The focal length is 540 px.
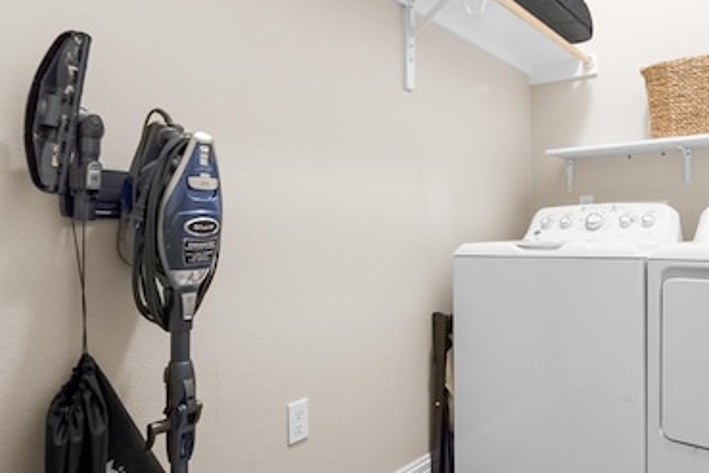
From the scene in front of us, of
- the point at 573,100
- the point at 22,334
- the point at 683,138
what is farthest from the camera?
the point at 573,100

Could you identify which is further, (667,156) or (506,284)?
(667,156)

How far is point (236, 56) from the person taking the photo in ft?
4.42

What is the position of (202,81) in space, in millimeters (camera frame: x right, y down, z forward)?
(-329, -352, 1284)

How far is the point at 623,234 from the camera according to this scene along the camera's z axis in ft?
6.02

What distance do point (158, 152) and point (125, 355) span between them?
1.37 ft

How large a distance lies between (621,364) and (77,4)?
60.9 inches

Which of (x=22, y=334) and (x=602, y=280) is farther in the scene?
(x=602, y=280)

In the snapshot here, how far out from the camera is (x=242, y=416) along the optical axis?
137 centimetres

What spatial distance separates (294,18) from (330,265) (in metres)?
0.68

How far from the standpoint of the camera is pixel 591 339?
1519 millimetres

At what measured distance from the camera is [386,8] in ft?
5.69

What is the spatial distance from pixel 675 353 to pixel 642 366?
100mm

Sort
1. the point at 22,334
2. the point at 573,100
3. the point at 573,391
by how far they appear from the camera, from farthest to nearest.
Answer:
1. the point at 573,100
2. the point at 573,391
3. the point at 22,334

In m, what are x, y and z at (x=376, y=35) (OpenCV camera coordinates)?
(0.08, -0.64, 1.70)

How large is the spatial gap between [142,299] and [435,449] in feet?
4.04

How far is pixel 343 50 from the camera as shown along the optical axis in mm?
1602

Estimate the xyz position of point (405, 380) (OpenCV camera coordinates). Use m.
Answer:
(0.18, 0.48, 1.83)

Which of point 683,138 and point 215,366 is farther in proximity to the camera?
point 683,138

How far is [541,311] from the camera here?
1625mm

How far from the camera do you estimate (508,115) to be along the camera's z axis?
91.5 inches

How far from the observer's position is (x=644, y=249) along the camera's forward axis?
145cm

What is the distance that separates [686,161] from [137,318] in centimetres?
199
